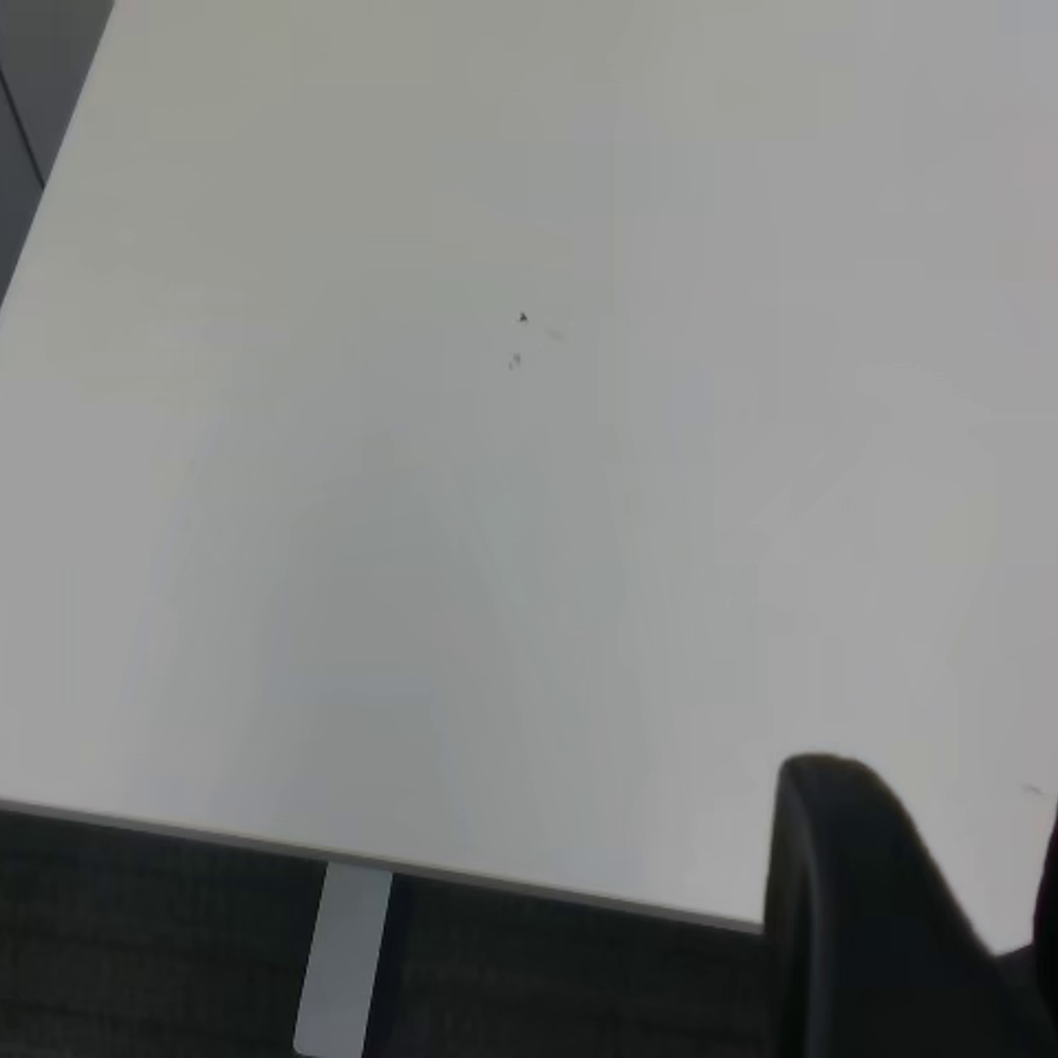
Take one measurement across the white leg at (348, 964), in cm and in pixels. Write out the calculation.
Real span ~ 5.5 cm
Edges: (310, 957), (375, 969)
Span in the image = sqrt((375 - 310)**2 + (969 - 957)**2) = 66 px
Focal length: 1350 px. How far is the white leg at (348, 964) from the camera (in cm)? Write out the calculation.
Distance = focal length * real span / span in the image = 1350 * 5.5 / 66 = 112.5 cm
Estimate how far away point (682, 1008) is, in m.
1.11
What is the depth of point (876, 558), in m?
0.52
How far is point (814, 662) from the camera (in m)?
0.50
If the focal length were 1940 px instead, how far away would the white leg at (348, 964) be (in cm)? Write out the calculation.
Distance = focal length * real span / span in the image = 1940 * 5.5 / 66 = 161.7 cm
